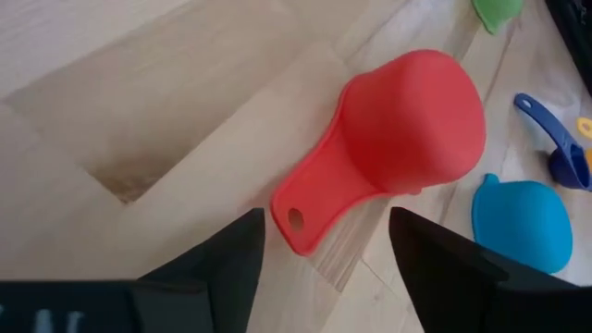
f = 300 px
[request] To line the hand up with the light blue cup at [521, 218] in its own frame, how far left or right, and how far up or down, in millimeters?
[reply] 137 mm right; 44 mm down
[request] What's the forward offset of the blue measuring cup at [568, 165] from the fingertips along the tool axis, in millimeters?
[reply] 187 mm
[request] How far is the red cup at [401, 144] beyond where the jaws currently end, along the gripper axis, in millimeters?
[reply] 36 mm
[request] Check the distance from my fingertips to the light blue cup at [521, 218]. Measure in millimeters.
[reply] 162 mm
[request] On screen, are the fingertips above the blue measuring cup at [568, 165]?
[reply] no
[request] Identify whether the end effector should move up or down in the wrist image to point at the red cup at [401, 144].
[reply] up
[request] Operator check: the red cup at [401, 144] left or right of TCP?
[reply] right
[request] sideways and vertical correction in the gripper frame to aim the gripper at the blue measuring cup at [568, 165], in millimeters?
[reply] 264 mm right; 47 mm down
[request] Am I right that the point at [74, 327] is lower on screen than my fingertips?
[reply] yes
